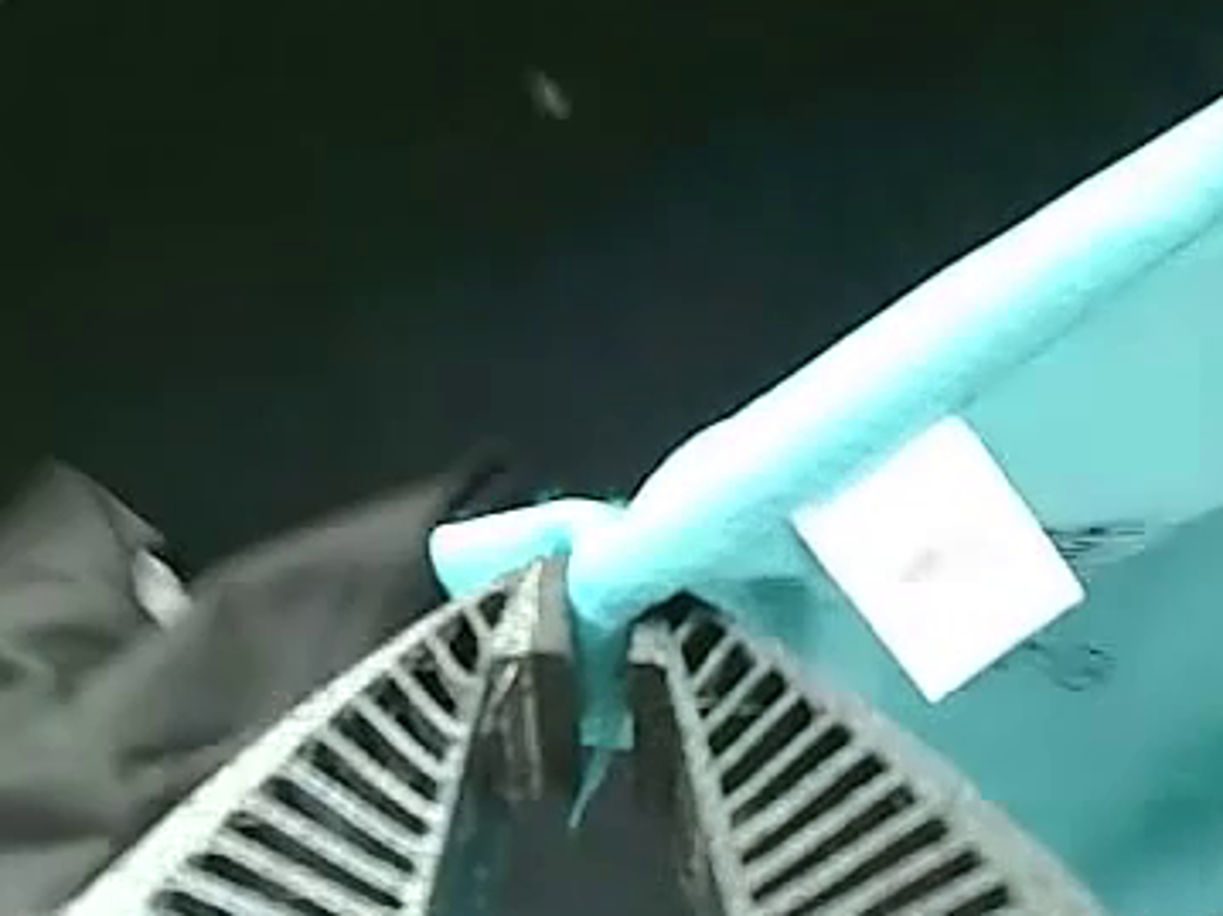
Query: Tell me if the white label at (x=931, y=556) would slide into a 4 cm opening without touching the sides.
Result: Yes
